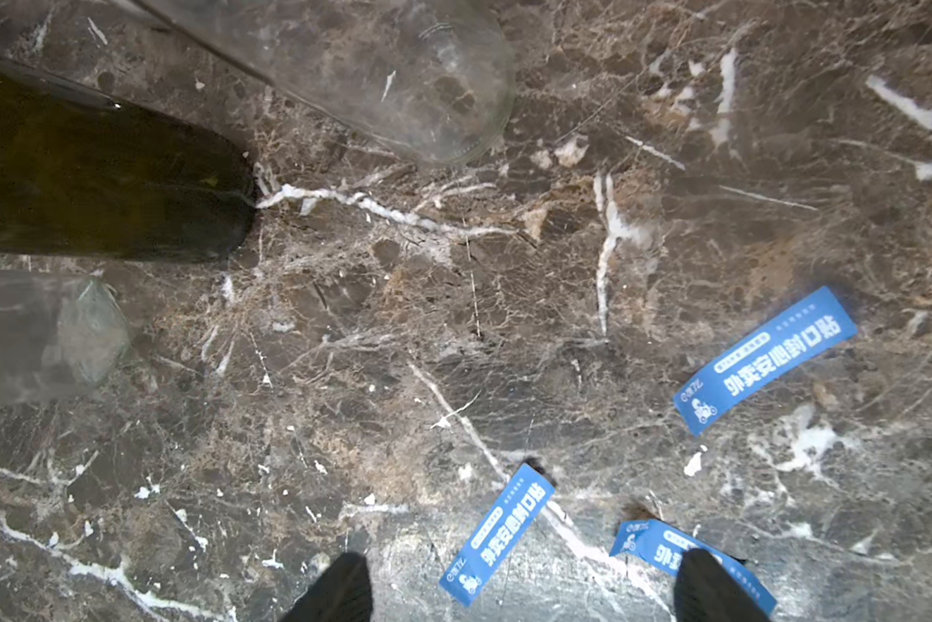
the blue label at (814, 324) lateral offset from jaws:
116 mm to the right
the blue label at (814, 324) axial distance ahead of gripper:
106 mm
